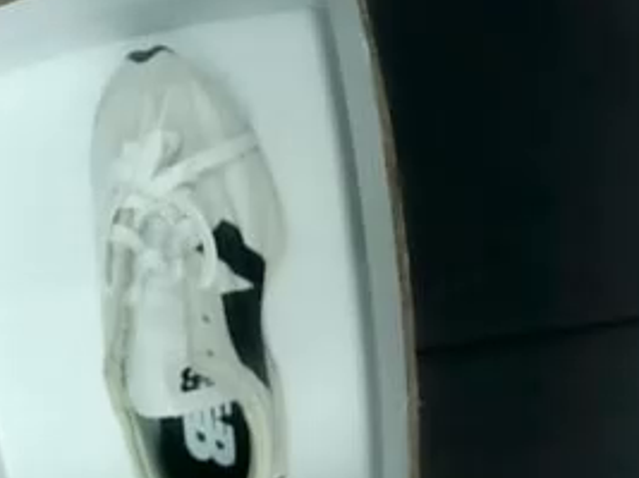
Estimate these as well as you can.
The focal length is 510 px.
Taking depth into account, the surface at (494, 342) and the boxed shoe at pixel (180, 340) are 21.8 centimetres apart.
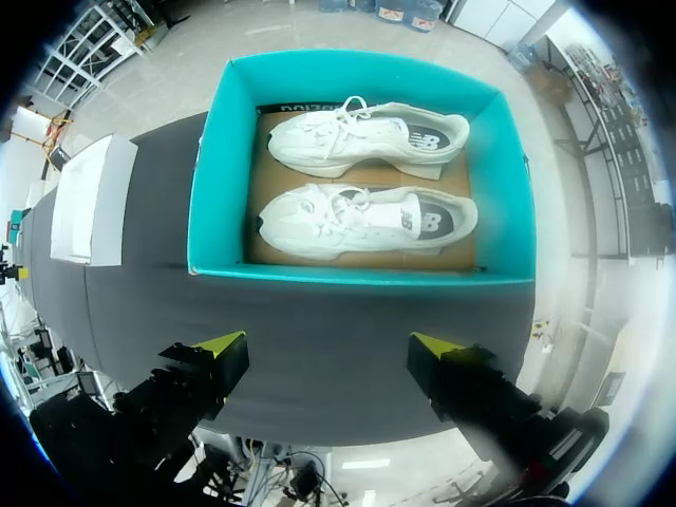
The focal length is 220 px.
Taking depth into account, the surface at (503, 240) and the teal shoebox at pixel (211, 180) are 39.7 centimetres apart.
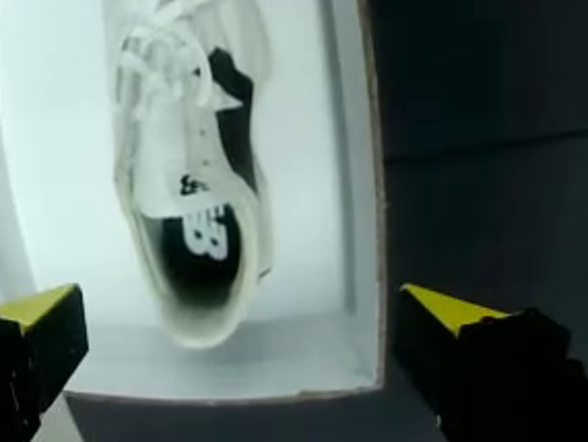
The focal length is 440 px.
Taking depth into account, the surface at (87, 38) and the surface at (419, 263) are 32.9 centimetres apart.
